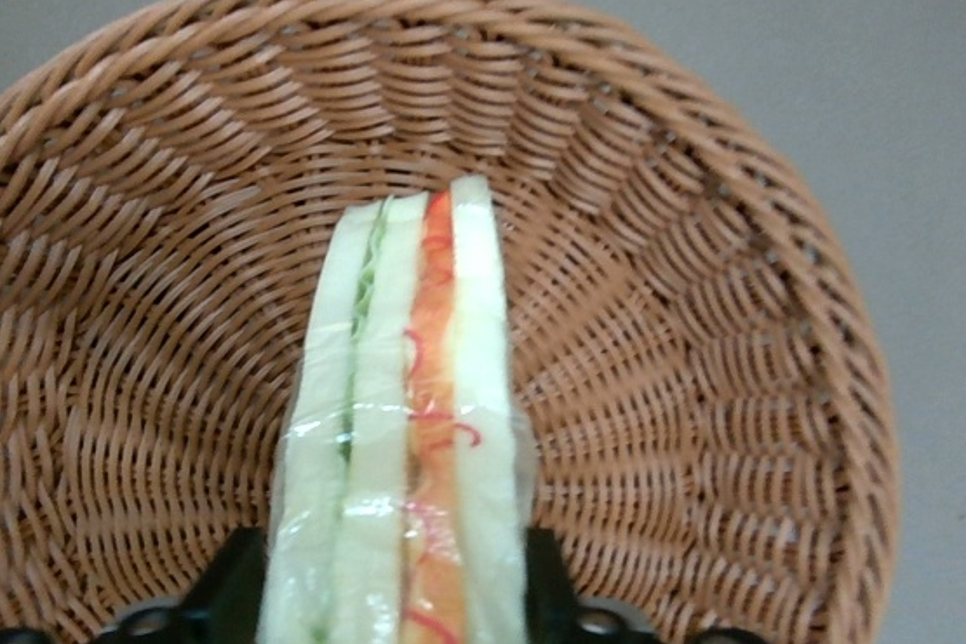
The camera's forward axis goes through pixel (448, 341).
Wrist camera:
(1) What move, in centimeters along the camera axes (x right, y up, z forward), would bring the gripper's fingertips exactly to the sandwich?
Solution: (0.3, 2.9, -2.6)
